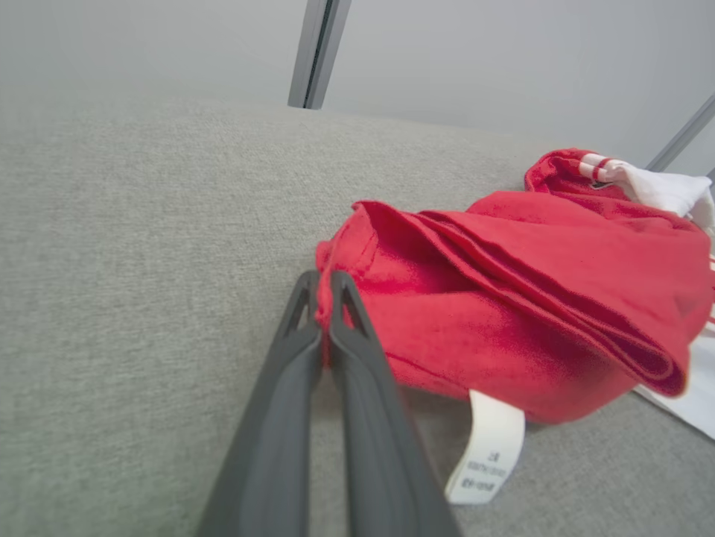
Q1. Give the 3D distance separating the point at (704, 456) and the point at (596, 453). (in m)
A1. about 0.070m

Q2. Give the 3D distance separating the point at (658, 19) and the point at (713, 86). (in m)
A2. about 0.335m

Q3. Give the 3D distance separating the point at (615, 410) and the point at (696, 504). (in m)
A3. about 0.046m

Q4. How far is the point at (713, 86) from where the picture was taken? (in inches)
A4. about 34.8in

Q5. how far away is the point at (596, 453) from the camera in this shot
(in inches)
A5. about 6.0in

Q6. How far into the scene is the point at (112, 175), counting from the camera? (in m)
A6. about 0.175m

